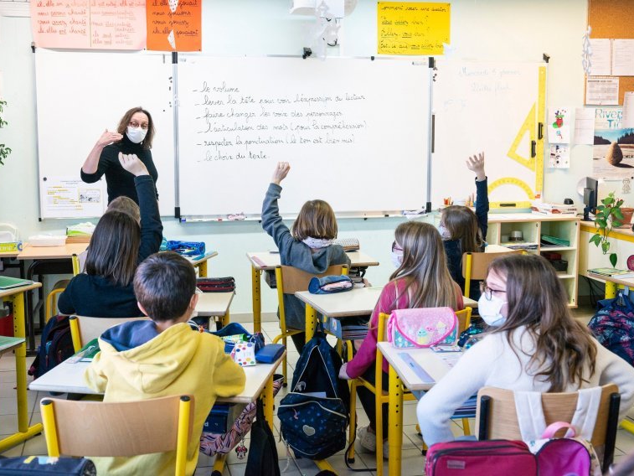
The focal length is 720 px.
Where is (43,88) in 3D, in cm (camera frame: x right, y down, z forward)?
(-199, -109, 519)

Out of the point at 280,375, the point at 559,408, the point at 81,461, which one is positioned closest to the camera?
the point at 81,461

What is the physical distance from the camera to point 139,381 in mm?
1877

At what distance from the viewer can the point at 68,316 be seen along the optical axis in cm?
299

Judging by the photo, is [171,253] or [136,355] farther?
[171,253]

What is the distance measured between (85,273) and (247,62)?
9.77 ft

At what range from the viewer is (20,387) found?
3365 mm

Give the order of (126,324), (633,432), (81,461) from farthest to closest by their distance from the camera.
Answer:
(633,432)
(126,324)
(81,461)

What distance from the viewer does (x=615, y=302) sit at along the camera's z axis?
133 inches

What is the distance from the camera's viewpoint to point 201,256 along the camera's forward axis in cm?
456

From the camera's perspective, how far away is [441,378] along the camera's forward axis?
2089mm

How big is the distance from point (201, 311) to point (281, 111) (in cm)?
269

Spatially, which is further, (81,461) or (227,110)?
(227,110)

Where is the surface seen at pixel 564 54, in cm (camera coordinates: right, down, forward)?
(209, -154, 605)

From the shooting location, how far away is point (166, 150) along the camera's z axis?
213 inches

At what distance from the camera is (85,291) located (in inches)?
112

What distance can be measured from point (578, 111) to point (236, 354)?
15.6 ft

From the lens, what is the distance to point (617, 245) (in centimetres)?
574

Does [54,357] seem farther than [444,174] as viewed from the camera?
No

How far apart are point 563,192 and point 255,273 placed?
10.3ft

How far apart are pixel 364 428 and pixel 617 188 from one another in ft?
13.4

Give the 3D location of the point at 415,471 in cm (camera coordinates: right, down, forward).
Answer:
(42, 98, 301)

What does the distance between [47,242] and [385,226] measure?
2615mm
